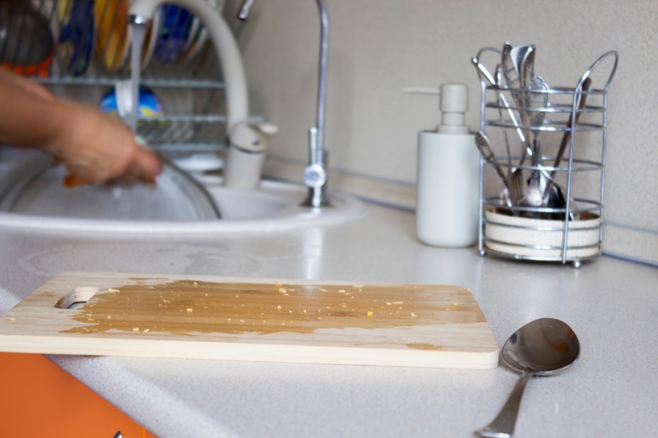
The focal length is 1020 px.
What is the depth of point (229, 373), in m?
0.691
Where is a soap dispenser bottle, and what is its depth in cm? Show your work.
Pixel: (448, 175)
Opposite edges: (444, 246), (453, 83)
Span in the image = √((453 − 444)² + (246 − 83)²) = 163 px
Physical span ≈ 16.1 cm
Distance from the camera = focal length × physical span / span in the image = 1020 × 16.1 / 163 = 100.7 cm
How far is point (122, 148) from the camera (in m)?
1.040
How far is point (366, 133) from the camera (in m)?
1.324
